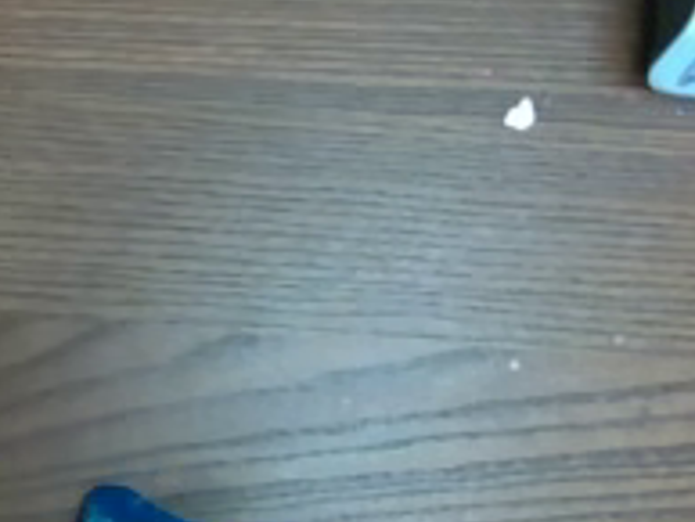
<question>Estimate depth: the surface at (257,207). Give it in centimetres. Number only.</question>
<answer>42.1</answer>
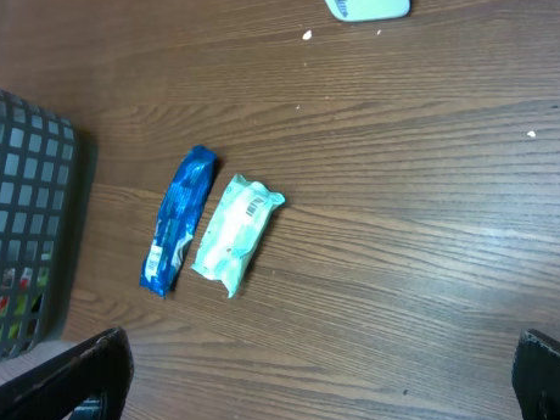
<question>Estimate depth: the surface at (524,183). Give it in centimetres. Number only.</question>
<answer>32.8</answer>
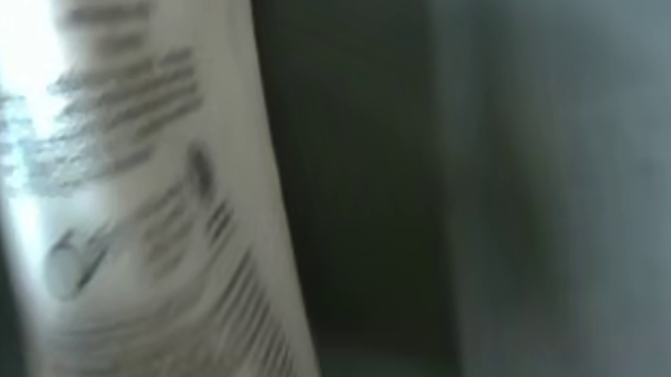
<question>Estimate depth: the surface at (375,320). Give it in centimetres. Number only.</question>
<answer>13.5</answer>
